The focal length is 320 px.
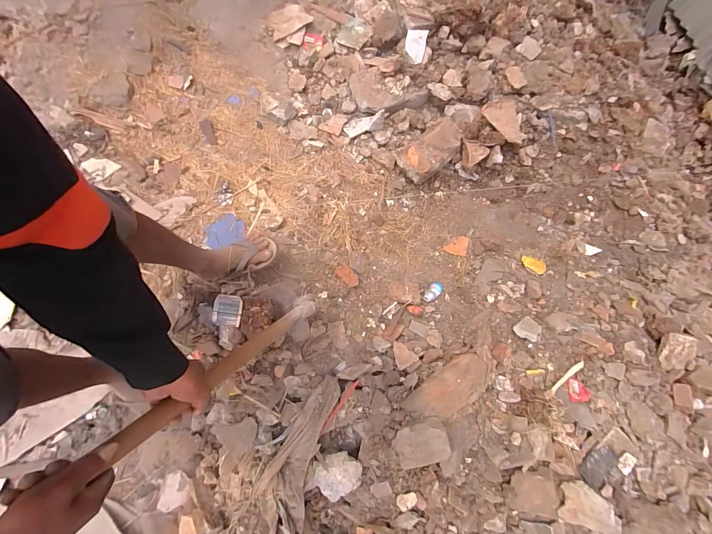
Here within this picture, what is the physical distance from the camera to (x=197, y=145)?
1.244 meters

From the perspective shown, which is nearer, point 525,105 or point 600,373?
point 600,373

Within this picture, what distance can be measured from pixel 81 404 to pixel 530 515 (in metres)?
1.311

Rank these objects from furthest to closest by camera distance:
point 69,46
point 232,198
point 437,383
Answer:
point 69,46
point 232,198
point 437,383

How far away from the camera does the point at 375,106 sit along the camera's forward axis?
1.297m

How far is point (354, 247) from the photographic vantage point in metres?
1.180

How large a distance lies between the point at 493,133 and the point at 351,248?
0.707 metres

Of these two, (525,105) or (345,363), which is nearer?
(345,363)

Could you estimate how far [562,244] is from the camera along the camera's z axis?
1.288m

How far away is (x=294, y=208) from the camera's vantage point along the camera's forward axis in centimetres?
120.1

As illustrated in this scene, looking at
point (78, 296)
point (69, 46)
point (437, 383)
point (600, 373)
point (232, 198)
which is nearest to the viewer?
point (78, 296)

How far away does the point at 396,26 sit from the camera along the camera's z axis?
139.2cm

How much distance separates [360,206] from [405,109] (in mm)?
464

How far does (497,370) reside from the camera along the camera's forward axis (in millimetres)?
934

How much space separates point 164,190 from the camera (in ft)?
3.858

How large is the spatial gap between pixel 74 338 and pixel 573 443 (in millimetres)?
1105

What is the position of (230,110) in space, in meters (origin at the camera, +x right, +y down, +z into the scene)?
(-0.501, -0.624, 1.290)

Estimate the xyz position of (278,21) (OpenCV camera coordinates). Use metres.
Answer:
(-0.342, -1.084, 1.425)

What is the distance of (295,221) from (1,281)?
34.95 inches

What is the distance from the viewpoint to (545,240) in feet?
4.247

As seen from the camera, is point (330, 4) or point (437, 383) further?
point (330, 4)

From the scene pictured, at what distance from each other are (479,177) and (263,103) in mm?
892

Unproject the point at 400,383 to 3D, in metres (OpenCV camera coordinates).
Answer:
(0.124, 0.328, 0.910)
